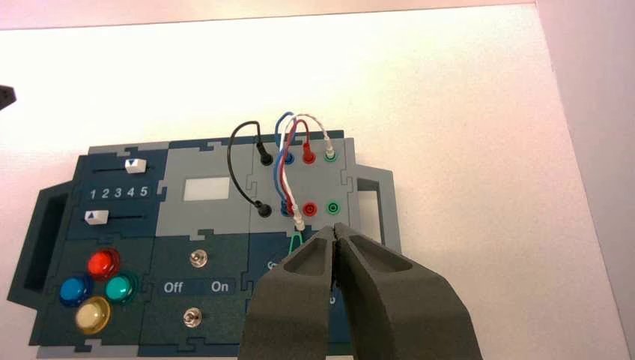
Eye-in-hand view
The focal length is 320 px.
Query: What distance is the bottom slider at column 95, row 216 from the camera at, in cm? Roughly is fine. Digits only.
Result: 33
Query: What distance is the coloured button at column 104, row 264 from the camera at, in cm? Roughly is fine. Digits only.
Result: 31
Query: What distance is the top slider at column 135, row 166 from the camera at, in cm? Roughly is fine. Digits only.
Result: 34
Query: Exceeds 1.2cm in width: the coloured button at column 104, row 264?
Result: yes
